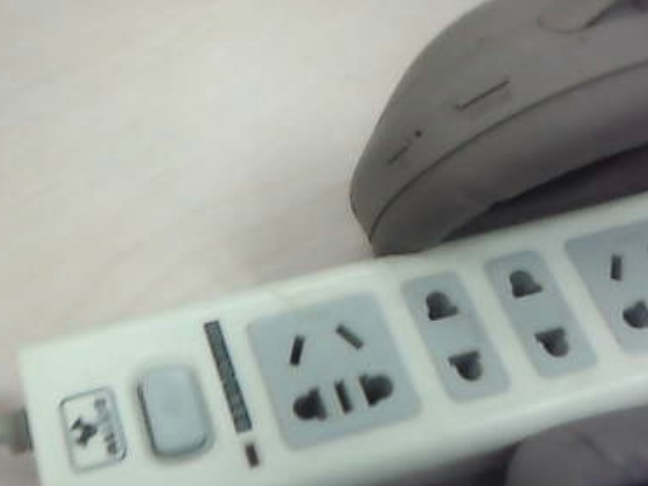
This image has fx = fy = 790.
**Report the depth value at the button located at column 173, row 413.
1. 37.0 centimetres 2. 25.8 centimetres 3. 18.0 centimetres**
3

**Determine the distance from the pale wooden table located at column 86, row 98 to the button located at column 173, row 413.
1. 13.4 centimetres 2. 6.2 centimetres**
1

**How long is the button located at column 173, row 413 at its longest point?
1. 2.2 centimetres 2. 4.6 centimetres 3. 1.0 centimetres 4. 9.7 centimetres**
1

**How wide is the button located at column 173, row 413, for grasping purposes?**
1.5 centimetres

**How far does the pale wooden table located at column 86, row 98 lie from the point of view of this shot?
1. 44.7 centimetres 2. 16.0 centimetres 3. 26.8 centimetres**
3

